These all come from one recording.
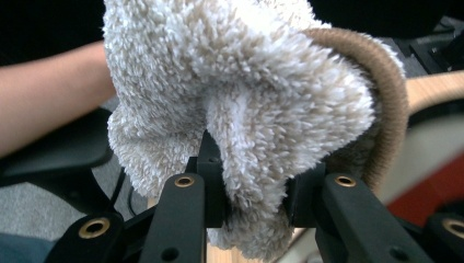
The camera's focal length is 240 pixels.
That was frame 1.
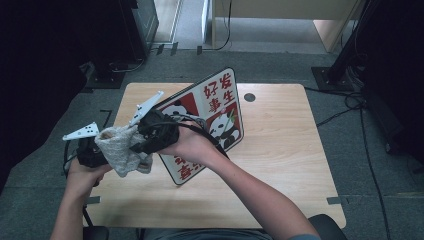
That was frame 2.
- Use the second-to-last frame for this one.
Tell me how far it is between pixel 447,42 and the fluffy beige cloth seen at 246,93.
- 162.9 centimetres.
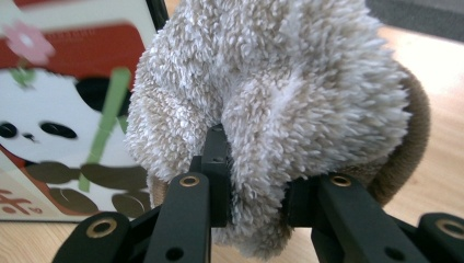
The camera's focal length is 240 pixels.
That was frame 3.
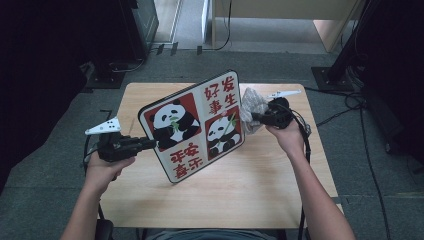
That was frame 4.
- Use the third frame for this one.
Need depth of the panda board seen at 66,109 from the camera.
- 13.7 centimetres.
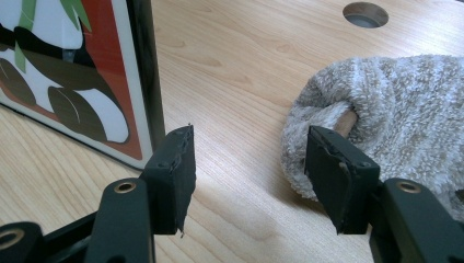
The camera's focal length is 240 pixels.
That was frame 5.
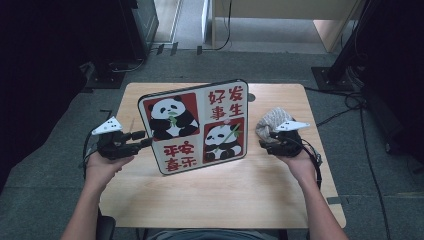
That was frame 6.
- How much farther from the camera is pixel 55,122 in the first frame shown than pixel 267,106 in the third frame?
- 18.2 centimetres.
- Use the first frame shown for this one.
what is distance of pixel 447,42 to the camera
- 119.9 centimetres.
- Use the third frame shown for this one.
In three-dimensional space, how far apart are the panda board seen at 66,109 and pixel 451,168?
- 29.7 centimetres.
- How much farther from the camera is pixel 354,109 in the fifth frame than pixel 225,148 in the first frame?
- 5.6 centimetres.
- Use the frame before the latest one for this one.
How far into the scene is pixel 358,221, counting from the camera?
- 7.4 centimetres.
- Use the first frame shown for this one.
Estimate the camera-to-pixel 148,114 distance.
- 9.3 centimetres.
